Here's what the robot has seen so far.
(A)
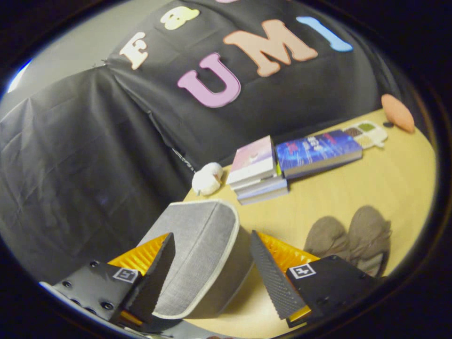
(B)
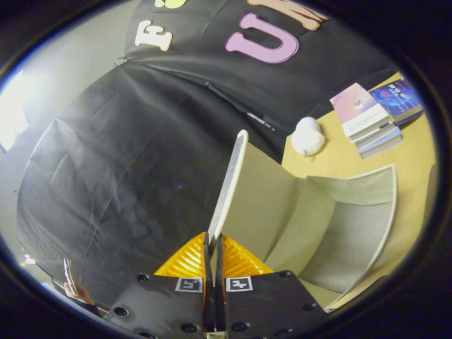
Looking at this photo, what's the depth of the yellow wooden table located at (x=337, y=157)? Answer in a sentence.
The distance from the camera to the yellow wooden table located at (x=337, y=157) is 41.3 centimeters.
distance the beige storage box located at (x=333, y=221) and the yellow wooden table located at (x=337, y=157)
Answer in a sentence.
The beige storage box located at (x=333, y=221) and the yellow wooden table located at (x=337, y=157) sit about 24.9 centimeters from each other.
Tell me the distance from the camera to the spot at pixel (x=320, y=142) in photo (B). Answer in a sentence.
The z-distance from the camera to the spot at pixel (x=320, y=142) in photo (B) is 47.0 centimeters.
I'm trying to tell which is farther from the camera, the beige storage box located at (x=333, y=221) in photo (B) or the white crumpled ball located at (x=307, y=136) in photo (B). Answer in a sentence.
Of the beige storage box located at (x=333, y=221) in photo (B) and the white crumpled ball located at (x=307, y=136) in photo (B), the one farther from the camera is the white crumpled ball.
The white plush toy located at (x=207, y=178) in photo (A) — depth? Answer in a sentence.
The white plush toy located at (x=207, y=178) in photo (A) lies at roughly 63.0 centimeters from the camera.
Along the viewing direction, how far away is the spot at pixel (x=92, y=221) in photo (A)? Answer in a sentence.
The spot at pixel (x=92, y=221) in photo (A) is at a depth of 46.5 centimeters.
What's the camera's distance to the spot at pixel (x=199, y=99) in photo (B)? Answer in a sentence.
The image puts the spot at pixel (x=199, y=99) in photo (B) at a depth of 78.0 centimeters.
